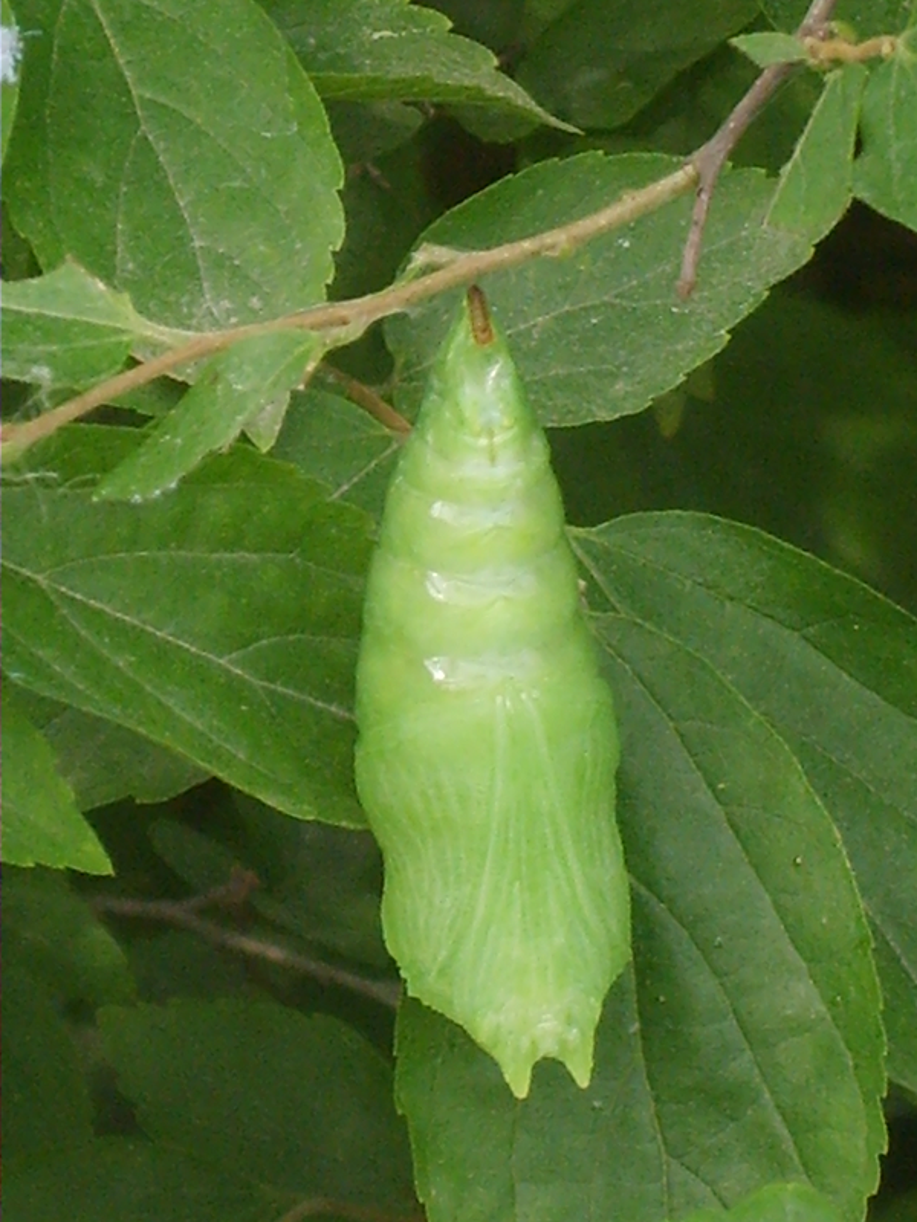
Out of the chrysalis segment @ (x=491, y=730) and point (x=766, y=358), closest to the camera is the chrysalis segment @ (x=491, y=730).
Relative to the camera, the large green leaf @ (x=604, y=284) sits at a depth of 119 millimeters.
The distance of the large green leaf @ (x=604, y=284) from the chrysalis segment @ (x=491, y=730) is about 30 millimeters.
